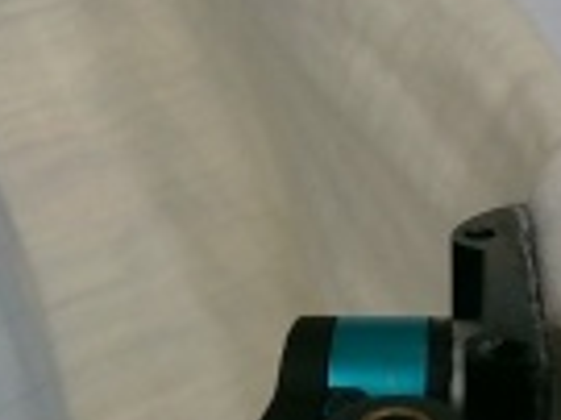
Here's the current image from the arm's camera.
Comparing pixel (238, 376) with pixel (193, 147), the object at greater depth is pixel (193, 147).
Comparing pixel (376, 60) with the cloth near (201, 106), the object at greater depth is the cloth near (201, 106).
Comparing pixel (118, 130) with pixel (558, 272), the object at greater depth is pixel (118, 130).
